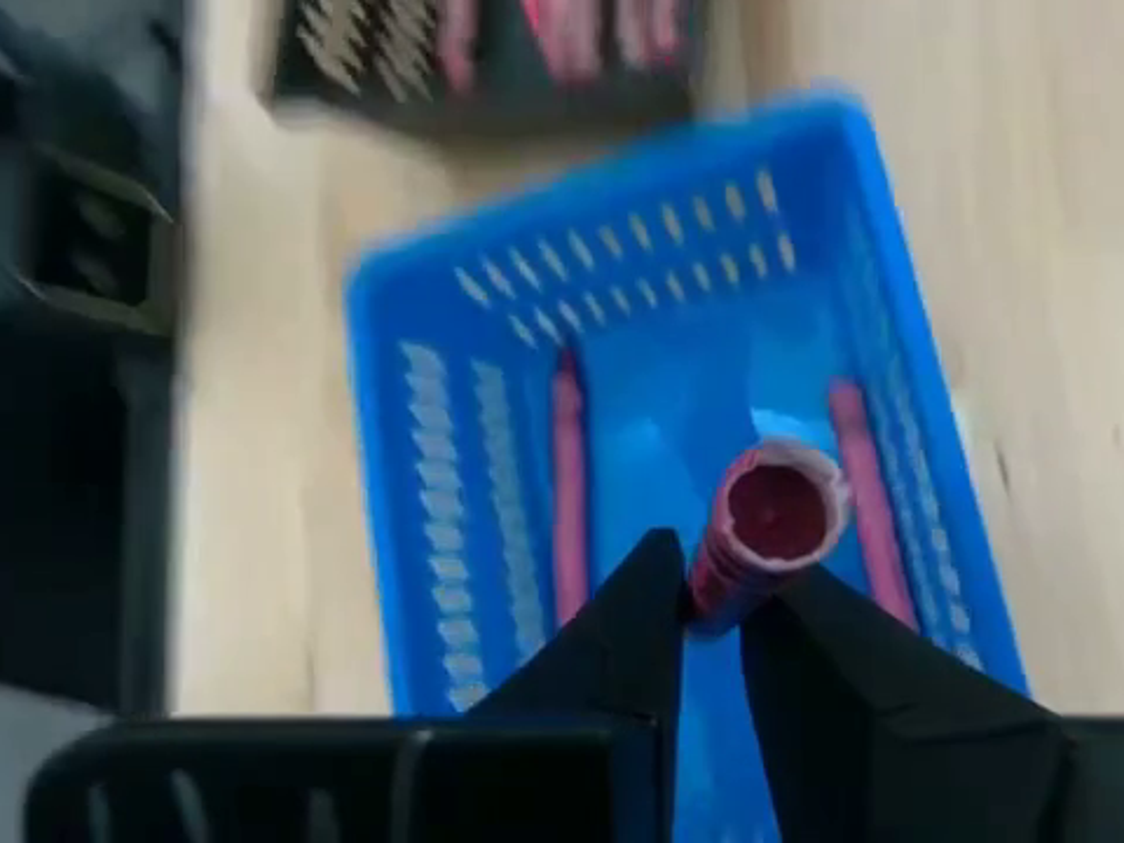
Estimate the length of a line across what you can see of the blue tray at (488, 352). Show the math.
Actual span ≈ 11.1 cm
Opposite edges: (374, 529), (944, 386)
Span in the image = √((944 - 374)² + (529 - 386)²) = 588 px
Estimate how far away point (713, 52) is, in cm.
20.9
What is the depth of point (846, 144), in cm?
14.1
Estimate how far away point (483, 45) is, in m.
0.23
